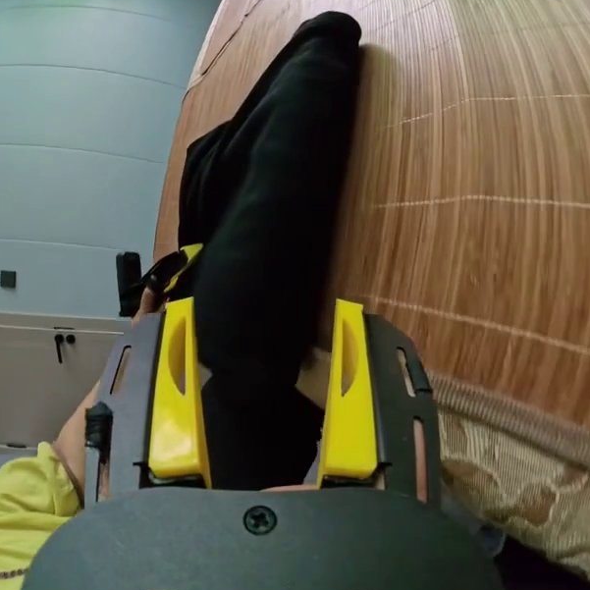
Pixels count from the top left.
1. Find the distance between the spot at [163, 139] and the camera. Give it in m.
1.411 m from the camera.
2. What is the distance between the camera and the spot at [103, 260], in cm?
Around 133.5 cm.
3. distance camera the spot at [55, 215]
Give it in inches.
Roughly 43.7 in from the viewpoint.
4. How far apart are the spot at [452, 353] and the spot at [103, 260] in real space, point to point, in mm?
Somewhere around 1700 mm.
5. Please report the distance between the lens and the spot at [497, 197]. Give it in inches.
Around 5.7 in.
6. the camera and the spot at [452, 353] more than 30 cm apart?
No
